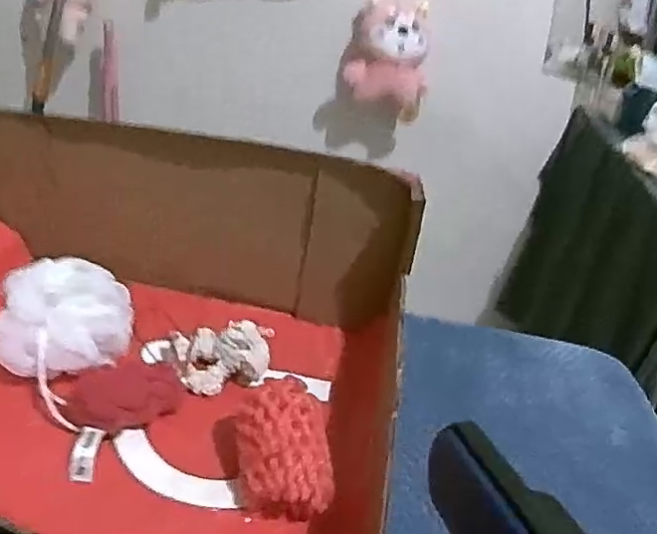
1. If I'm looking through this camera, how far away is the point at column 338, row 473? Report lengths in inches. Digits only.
13.7
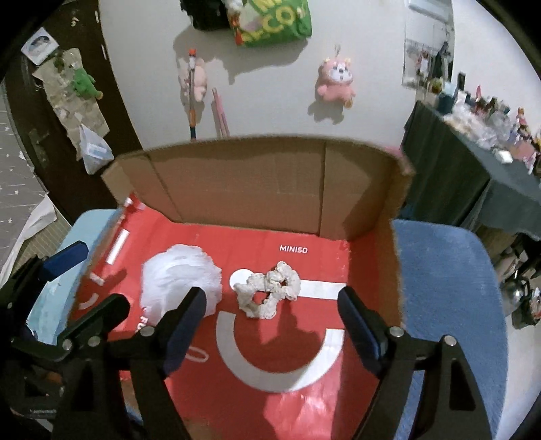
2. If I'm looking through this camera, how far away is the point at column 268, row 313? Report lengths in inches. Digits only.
8.2
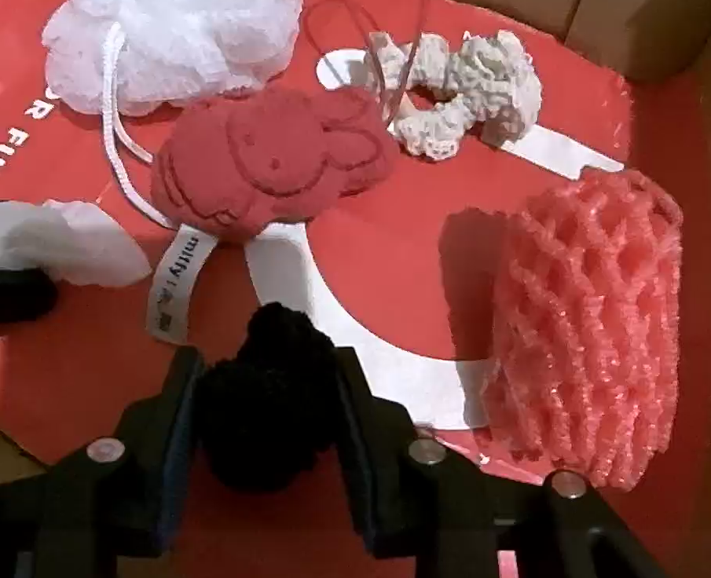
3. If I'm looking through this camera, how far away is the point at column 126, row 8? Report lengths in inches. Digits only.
4.8
